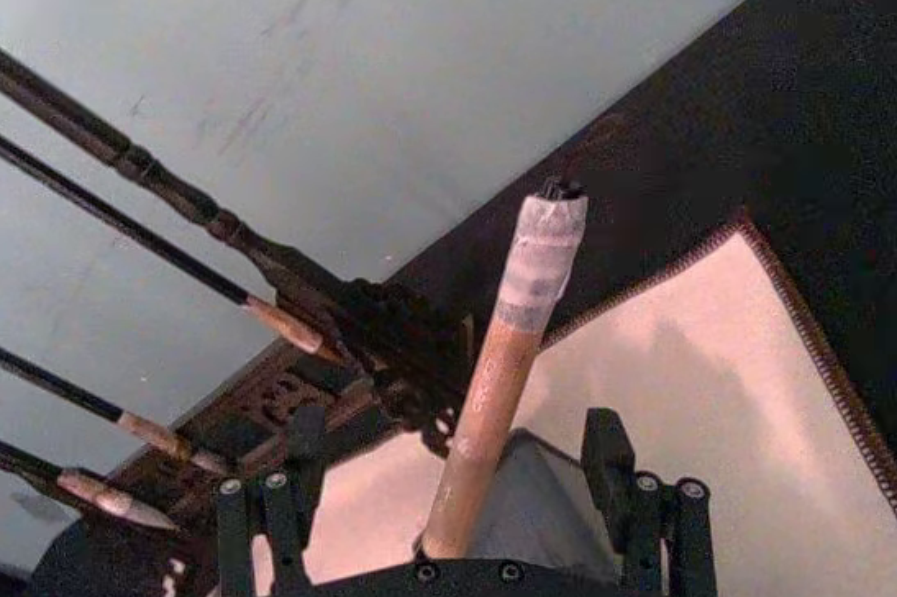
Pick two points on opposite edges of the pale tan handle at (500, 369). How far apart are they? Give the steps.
Real size: about 1.3 cm
Edge pixels: (475, 362), (527, 378)
Size in the image = sqrt((527 - 475)^2 + (378 - 362)^2) = 54 px
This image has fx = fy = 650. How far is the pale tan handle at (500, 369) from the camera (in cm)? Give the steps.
Distance from the camera = focal length * real size / size in the image = 650 * 1.3 / 54 = 15.6 cm
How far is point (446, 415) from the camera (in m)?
0.29
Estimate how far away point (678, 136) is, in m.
0.34
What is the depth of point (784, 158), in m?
0.27
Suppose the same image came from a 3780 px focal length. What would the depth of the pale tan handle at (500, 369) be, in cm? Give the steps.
Distance from the camera = focal length * real size / size in the image = 3780 * 1.3 / 54 = 91.0 cm
